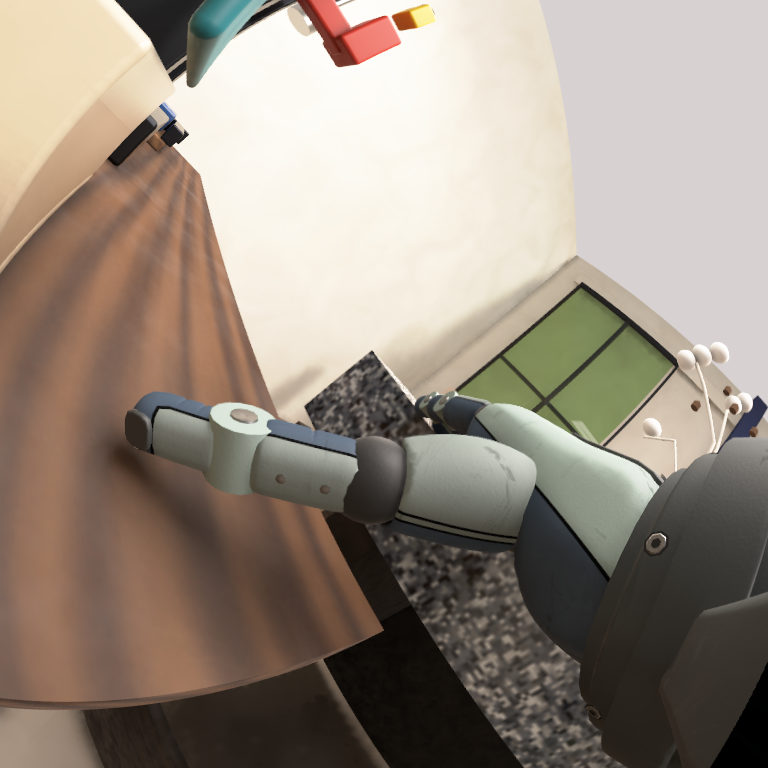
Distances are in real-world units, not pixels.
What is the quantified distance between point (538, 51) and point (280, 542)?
8.326ft

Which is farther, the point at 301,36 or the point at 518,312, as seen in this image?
the point at 518,312

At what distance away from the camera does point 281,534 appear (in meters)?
0.097

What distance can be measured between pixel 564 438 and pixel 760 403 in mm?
3022

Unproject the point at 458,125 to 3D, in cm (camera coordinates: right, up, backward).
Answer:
(40.3, 139.7, -153.6)

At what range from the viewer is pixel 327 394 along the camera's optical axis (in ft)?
0.760

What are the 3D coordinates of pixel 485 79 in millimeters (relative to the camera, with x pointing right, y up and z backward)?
(550, 1650, -1368)

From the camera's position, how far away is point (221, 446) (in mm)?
61

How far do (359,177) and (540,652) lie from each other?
6.011 feet

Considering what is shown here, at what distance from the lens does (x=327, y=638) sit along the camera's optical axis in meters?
0.076

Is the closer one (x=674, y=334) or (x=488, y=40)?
(x=488, y=40)

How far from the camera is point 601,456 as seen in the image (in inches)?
2.59

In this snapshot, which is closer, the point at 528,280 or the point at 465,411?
the point at 465,411

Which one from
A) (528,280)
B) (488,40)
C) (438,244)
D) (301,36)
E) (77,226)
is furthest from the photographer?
(528,280)

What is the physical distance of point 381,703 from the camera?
0.845 meters

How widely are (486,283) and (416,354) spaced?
0.778 metres

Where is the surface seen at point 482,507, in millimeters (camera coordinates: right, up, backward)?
(19, -24, -65)

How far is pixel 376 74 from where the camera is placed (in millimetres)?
1176

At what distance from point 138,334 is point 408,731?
4.406ft

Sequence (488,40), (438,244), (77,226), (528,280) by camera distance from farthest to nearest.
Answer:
(528,280) → (438,244) → (488,40) → (77,226)

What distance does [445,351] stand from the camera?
9.541ft

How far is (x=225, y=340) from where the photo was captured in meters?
0.162

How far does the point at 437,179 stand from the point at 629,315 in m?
1.944
